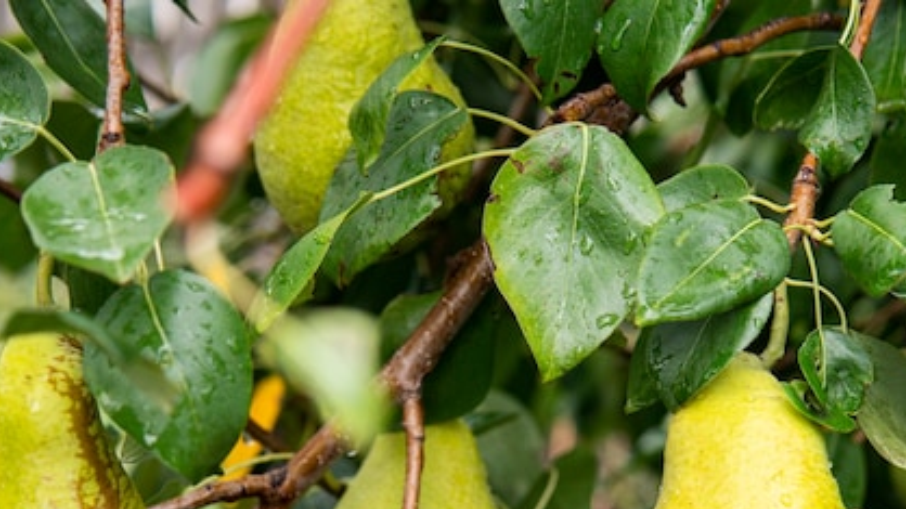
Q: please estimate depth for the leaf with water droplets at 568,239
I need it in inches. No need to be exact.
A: 19 in
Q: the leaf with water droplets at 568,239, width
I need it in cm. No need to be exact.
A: 4 cm
